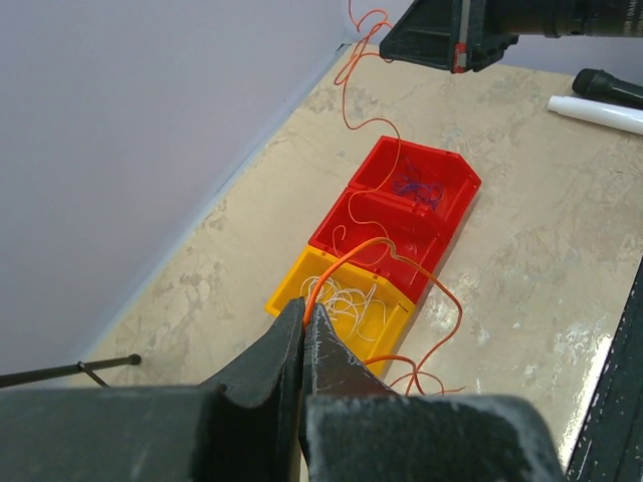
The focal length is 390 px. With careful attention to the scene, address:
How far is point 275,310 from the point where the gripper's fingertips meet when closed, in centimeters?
42.0

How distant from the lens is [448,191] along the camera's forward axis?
0.675 m

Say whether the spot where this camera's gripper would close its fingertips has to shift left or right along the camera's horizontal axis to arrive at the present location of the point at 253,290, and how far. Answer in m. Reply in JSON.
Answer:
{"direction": "left", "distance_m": 0.119}

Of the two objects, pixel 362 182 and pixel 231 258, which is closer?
pixel 362 182

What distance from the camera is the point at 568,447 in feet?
1.489

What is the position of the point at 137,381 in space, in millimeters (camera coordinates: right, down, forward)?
(-315, 226, 642)

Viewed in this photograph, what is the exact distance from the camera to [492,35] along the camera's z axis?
0.265 meters

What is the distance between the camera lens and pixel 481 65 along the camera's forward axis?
28.1 centimetres

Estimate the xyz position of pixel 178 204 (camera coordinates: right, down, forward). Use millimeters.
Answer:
(-296, -79, 773)

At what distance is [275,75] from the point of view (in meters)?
0.860

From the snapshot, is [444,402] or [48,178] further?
[48,178]

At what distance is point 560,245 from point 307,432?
64.9 cm

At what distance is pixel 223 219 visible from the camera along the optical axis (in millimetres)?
779

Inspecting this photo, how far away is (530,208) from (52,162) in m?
0.736

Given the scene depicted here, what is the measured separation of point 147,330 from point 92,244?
0.175 meters

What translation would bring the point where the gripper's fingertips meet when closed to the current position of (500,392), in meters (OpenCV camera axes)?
(0.231, 0.167, 0.353)

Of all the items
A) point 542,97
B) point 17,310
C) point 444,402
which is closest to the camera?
point 444,402

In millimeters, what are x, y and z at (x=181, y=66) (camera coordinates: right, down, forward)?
(-256, -310, 679)

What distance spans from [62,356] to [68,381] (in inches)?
1.72

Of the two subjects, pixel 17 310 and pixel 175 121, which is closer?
pixel 17 310

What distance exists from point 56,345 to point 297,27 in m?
0.794

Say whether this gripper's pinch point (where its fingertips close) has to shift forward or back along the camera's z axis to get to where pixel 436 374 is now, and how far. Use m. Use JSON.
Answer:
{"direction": "forward", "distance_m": 0.384}

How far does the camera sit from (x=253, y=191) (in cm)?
79.8

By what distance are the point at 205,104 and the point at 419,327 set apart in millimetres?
562

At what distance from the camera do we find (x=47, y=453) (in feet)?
0.101

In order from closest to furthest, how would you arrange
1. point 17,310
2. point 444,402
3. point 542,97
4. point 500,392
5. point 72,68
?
1. point 444,402
2. point 500,392
3. point 72,68
4. point 17,310
5. point 542,97

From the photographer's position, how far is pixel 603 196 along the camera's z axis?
602mm
